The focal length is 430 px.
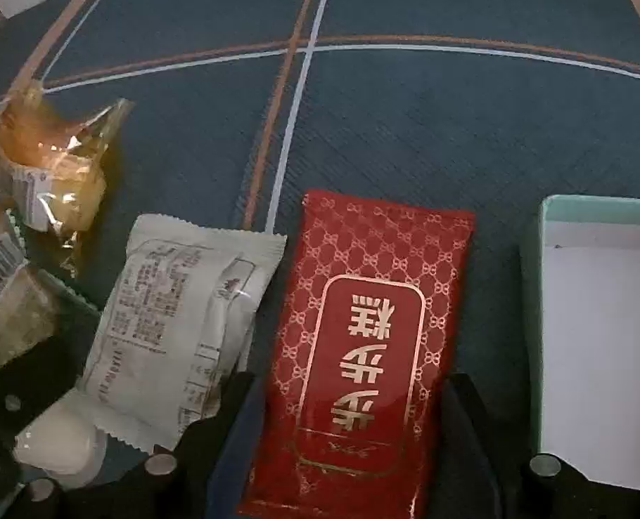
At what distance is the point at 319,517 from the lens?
0.370ft

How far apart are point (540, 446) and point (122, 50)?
0.296m

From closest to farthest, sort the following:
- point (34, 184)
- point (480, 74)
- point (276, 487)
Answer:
point (276, 487), point (34, 184), point (480, 74)

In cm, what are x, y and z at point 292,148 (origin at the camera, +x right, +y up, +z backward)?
(-1.2, 4.6, -17.6)

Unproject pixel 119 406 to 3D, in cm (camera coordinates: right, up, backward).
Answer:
(-6.9, -5.0, -13.1)

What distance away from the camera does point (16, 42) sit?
294 mm

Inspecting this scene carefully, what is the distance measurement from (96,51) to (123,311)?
208mm

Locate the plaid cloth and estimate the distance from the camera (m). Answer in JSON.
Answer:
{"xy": [482, 111], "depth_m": 0.167}

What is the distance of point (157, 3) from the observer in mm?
251

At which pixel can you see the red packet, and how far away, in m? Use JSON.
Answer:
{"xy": [367, 357], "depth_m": 0.127}

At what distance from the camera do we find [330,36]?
201mm

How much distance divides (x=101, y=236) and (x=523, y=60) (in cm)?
21.4

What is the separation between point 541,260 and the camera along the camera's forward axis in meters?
0.108

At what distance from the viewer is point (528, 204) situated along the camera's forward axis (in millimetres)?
148

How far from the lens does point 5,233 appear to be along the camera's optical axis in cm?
14.5

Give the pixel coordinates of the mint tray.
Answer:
(545, 307)

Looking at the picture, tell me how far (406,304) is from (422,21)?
154 mm

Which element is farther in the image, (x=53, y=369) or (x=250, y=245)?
(x=250, y=245)

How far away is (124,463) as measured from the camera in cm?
13.9

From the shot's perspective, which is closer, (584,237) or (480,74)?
(584,237)
